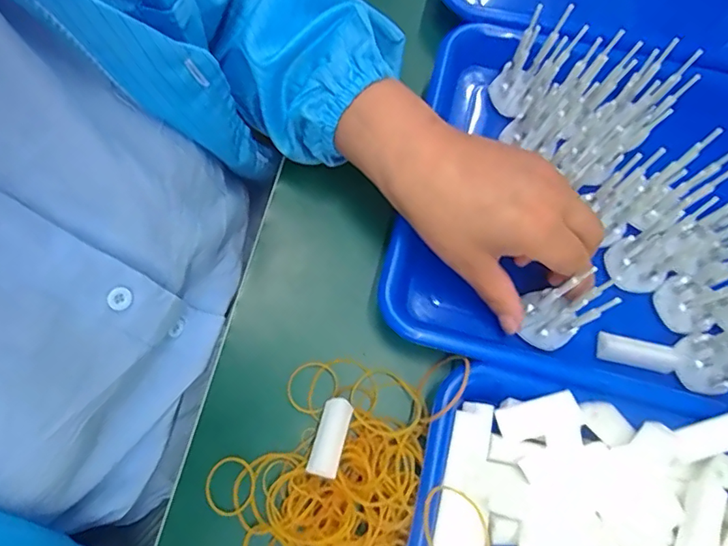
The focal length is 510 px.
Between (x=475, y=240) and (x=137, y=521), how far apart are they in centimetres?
33.3

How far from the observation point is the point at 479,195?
29.1cm

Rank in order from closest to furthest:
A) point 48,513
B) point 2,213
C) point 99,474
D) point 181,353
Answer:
point 2,213, point 48,513, point 99,474, point 181,353

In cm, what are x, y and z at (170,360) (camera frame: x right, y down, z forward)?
(-12.4, 5.6, 31.3)

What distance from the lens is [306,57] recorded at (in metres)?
0.323

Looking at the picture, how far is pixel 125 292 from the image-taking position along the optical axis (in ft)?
0.823

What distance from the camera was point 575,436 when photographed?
0.299 meters

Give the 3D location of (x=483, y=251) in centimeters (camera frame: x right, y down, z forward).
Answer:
(6.8, -1.2, 30.1)

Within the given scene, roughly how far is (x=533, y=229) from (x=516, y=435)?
12.3cm

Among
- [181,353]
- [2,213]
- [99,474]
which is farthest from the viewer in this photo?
[181,353]

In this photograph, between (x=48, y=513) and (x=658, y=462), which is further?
(x=658, y=462)

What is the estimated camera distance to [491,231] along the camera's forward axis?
29.3cm

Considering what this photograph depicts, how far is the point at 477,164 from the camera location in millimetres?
300

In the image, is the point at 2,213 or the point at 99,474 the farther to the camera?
the point at 99,474

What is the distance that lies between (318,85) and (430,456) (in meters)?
0.231

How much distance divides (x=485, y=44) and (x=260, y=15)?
0.177 m

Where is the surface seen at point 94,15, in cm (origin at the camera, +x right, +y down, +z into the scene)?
(-10.2, -9.7, 18.9)

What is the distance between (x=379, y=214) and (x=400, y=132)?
75 mm

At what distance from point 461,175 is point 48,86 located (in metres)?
0.206

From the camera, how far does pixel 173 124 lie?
258 mm

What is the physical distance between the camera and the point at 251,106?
1.146 feet

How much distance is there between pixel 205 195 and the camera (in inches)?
11.91
